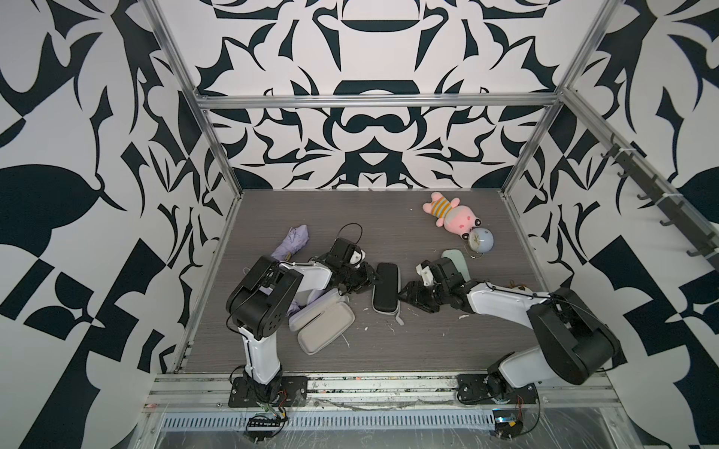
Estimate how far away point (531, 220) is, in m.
1.125
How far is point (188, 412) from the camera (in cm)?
72.6
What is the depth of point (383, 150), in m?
1.124
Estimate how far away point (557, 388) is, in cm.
77.2
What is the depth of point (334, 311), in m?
0.882
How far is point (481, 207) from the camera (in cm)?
120.9
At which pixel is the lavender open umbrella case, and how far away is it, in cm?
(332, 322), 85.8 cm
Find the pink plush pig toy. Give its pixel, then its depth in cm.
(460, 220), 104.8 cm
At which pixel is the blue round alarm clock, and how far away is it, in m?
(481, 240), 0.974 m
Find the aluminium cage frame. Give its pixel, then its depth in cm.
(562, 96), 90.6 cm
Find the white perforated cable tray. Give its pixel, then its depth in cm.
(392, 420), 71.4 cm
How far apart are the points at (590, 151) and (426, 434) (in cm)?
90.2
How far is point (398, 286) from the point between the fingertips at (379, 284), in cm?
6.2
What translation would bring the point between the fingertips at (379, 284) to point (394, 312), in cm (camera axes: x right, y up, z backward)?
4.0, -6.9, 6.5
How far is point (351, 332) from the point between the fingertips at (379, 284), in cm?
17.3
